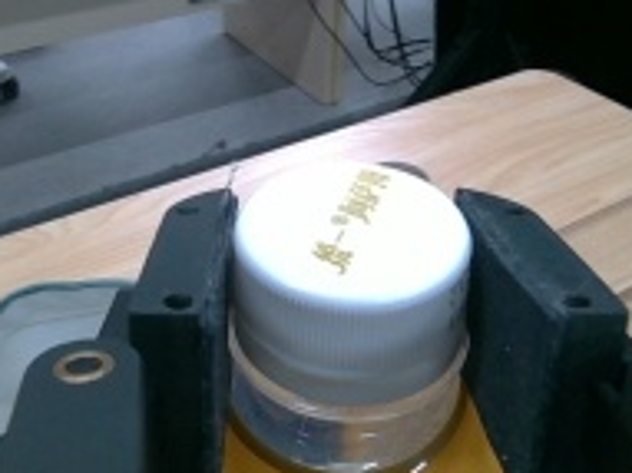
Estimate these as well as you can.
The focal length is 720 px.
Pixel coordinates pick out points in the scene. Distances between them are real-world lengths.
Question: Measure the spot at (279, 276) to the spot at (458, 180), straight line.
Answer: About 1.6 ft, straight-line.

Question: the spot at (458, 180) further than 3 ft from cam
Answer: no

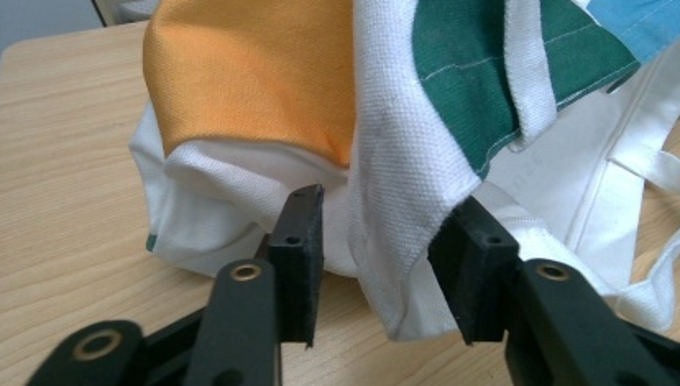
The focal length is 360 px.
Question: Measure the spot at (477, 309) to the spot at (68, 174), straight line.
Answer: About 1.0 ft, straight-line.

Question: the spot at (477, 309) further than 0.2 ft from cam
Answer: yes

